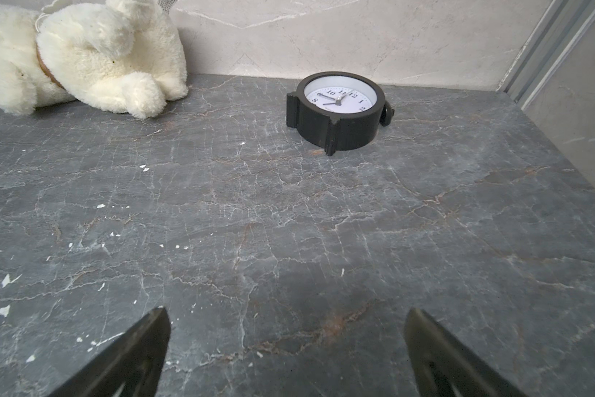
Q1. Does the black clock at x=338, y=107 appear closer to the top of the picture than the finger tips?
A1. Yes.

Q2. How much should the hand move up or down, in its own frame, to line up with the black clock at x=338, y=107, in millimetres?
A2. 32 mm up.

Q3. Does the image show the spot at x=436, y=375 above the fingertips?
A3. No.

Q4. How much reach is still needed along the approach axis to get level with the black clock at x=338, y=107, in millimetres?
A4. Approximately 227 mm.

